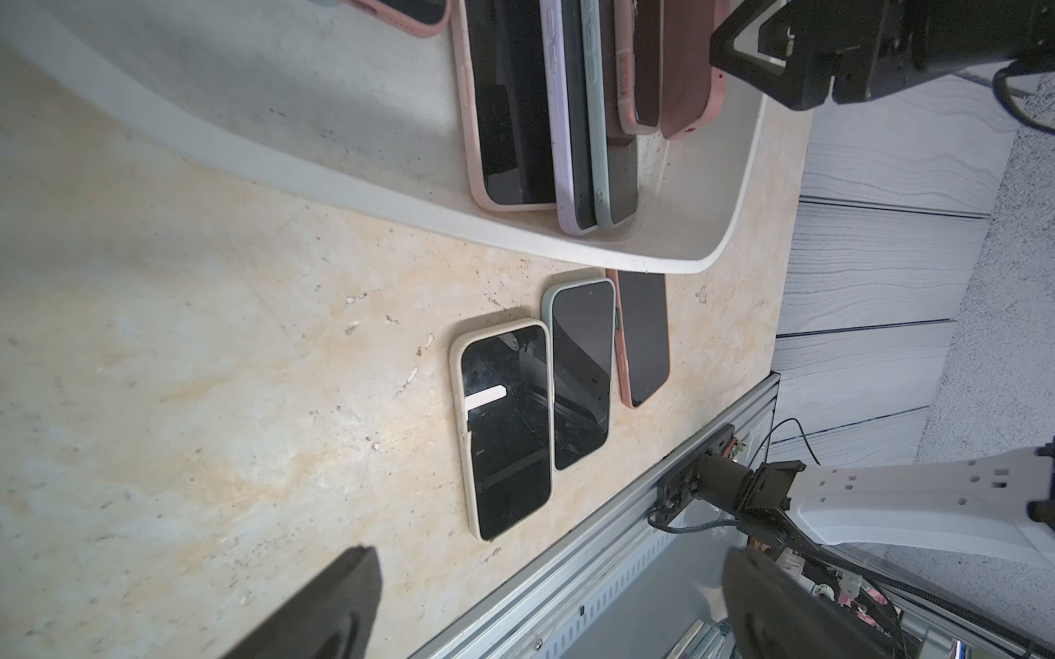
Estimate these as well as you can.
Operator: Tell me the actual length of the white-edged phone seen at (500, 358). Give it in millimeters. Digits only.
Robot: 147
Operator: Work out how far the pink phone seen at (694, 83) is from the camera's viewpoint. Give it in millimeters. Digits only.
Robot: 221
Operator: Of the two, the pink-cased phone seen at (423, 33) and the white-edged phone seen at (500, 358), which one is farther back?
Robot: white-edged phone
